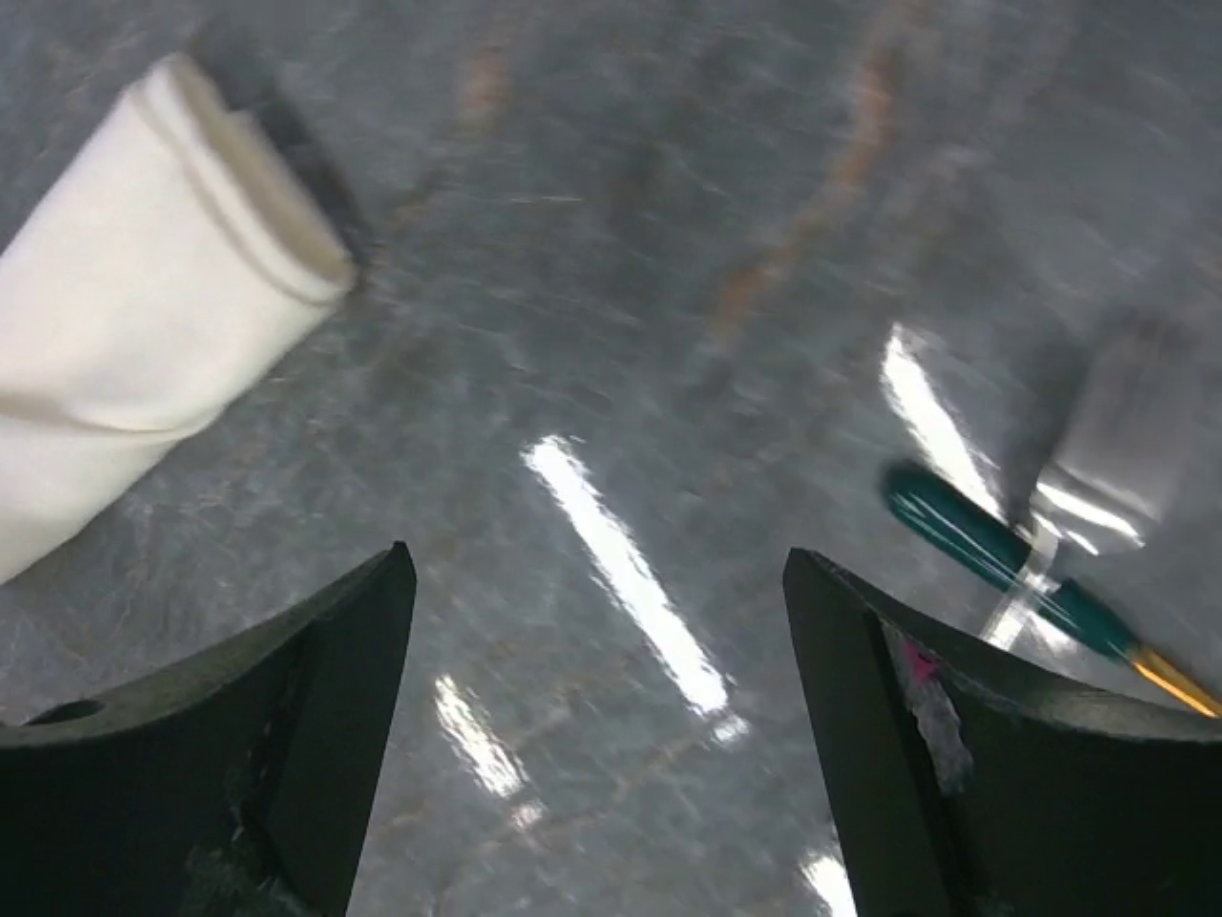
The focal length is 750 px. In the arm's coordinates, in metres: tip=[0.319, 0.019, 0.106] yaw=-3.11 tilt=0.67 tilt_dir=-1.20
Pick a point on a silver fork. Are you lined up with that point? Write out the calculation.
Silver fork: pixel (1104, 488)
Going straight down, the gripper lands at: (676, 457)
Gap right in the picture ≈ 0.123 m
Gap up in the picture ≈ -0.003 m
Picture right, in the arm's axes = (cos(yaw), sin(yaw)) = (cos(-3.11), sin(-3.11)) = (-1.000, -0.032)
Picture up, in the arm's axes = (-sin(yaw), cos(yaw)) = (0.032, -1.000)
Move = gap right * picture right + gap up * picture up = 0.123 * (-1.000, -0.032) + (-0.003) * (0.032, -1.000) = (-0.123, -0.001) m
Target = tip + move = (0.319, 0.019) + (-0.123, -0.001) = (0.196, 0.018) m
Distance to move = sqrt((-0.123)^2 + (-0.001)^2) = 0.123 m
Lined up (within 0.02 m)? 0.123 >= 0.02, so no
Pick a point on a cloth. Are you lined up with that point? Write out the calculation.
Cloth: pixel (176, 258)
Going straight down, the gripper lands at: (676, 457)
Gap right in the picture ≈ -0.151 m
Gap up in the picture ≈ 0.064 m
Picture right, in the arm's axes = (cos(yaw), sin(yaw)) = (cos(-3.11), sin(-3.11)) = (-1.000, -0.032)
Picture up, in the arm's axes = (-sin(yaw), cos(yaw)) = (0.032, -1.000)
Move = gap right * picture right + gap up * picture up = -0.151 * (-1.000, -0.032) + 0.064 * (0.032, -1.000) = (0.153, -0.059) m
Target = tip + move = (0.319, 0.019) + (0.153, -0.059) = (0.472, -0.040) m
Distance to move = sqrt(0.153^2 + (-0.059)^2) = 0.164 m
Lined up (within 0.02 m)? 0.164 >= 0.02, so no
